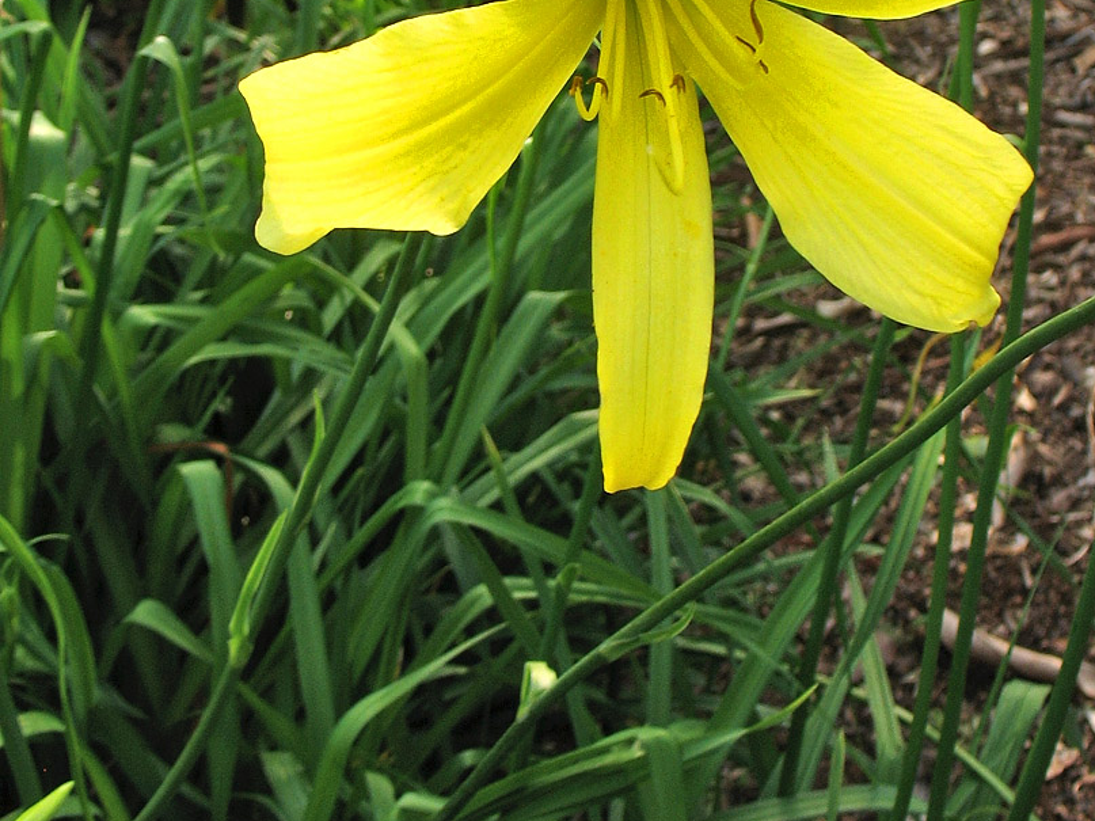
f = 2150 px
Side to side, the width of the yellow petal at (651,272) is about 1.6 centimetres.
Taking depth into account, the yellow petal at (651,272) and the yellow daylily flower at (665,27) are 3.4 centimetres apart.
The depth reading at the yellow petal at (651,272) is 29.9 centimetres.
